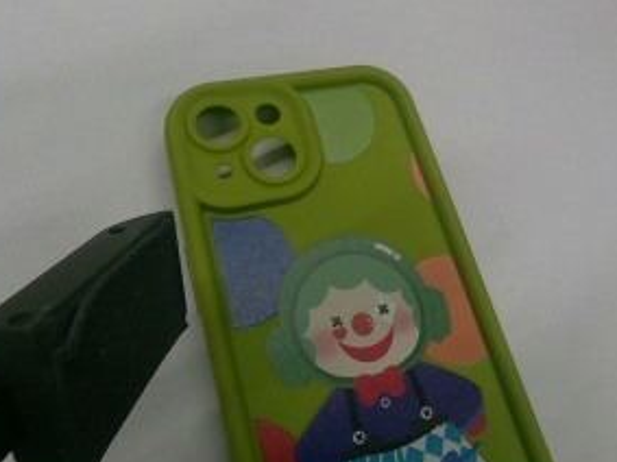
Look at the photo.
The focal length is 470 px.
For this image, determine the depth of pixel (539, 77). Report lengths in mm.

173 millimetres

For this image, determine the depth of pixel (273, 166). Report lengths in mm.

138 millimetres

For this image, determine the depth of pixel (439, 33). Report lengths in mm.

175 millimetres

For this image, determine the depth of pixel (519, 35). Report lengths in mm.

179 millimetres

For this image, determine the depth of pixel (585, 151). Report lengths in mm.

164 millimetres

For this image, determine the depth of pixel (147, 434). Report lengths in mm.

120 millimetres

